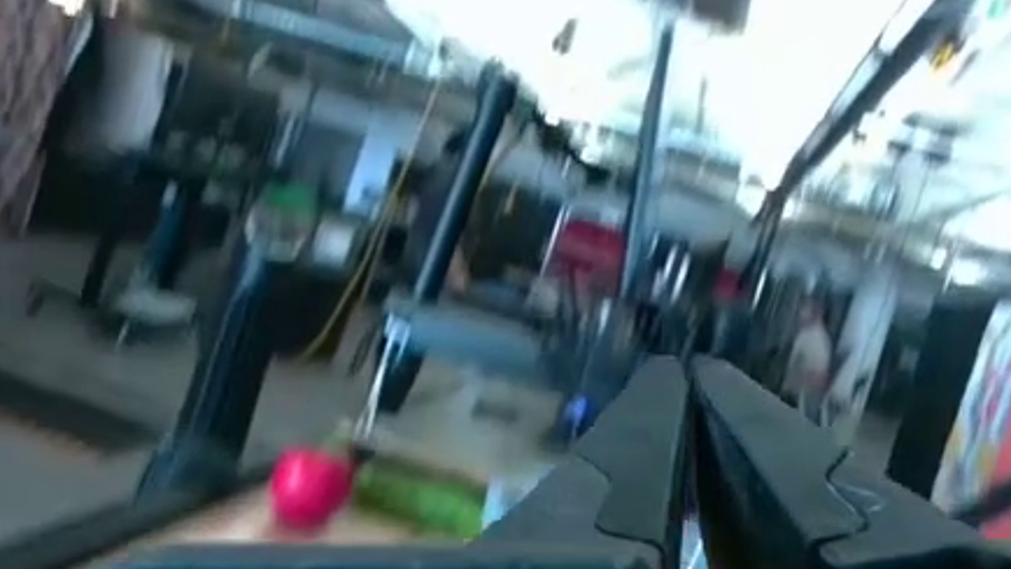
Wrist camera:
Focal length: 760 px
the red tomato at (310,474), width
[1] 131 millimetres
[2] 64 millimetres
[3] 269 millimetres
[2] 64 millimetres
